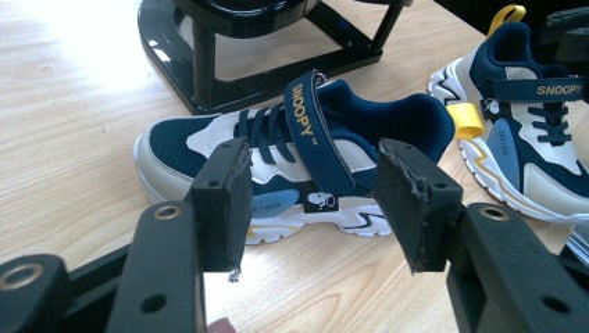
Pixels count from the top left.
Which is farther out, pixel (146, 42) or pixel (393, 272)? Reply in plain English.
Pixel (146, 42) is further away.

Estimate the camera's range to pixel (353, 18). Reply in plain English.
I'd say 459mm.

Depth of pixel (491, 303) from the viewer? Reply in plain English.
That's 57mm.

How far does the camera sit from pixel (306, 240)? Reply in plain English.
About 227mm.

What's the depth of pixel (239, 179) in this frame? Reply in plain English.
92mm.

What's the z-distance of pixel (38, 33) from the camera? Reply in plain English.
The depth is 287mm.

